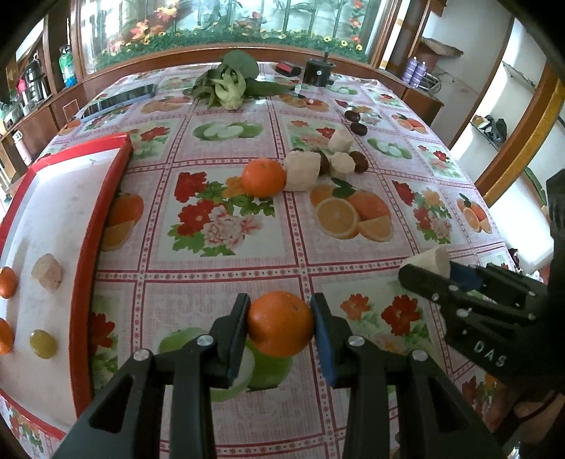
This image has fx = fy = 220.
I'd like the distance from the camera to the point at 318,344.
0.090m

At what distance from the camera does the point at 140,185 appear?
0.178m

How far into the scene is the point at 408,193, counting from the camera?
0.229m

